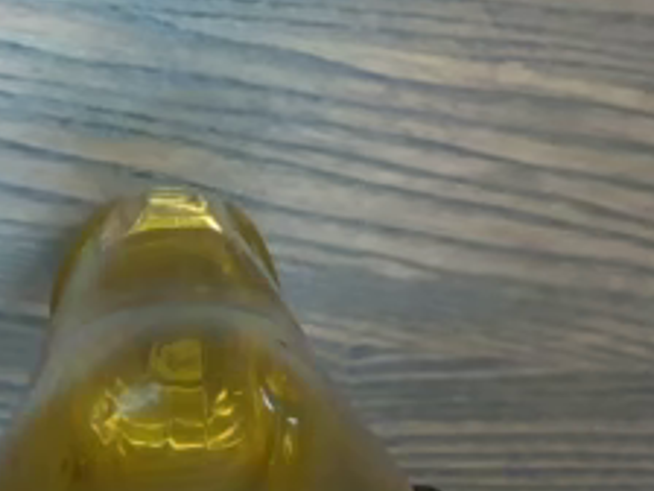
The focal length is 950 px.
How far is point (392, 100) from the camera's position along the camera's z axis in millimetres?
234

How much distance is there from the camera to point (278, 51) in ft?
0.739

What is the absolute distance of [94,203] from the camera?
0.217 meters

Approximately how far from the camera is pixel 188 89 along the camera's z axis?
0.723 ft

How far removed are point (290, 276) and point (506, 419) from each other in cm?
6.7

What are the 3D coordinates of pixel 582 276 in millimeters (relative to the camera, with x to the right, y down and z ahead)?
(63, 7, 252)

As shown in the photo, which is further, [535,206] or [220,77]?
[535,206]

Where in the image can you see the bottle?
(176,460)

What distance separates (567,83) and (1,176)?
0.141 metres

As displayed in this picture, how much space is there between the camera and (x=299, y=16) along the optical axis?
8.89 inches

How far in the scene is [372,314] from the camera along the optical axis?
0.238 metres

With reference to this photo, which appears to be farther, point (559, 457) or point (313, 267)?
point (559, 457)

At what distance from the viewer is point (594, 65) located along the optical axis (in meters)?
0.247

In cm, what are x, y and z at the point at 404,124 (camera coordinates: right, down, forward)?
(1.8, -3.0, 23.5)

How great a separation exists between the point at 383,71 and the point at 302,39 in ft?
0.071

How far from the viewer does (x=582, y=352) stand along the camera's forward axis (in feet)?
0.834

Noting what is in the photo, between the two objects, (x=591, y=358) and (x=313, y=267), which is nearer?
(x=313, y=267)

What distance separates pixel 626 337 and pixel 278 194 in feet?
0.321
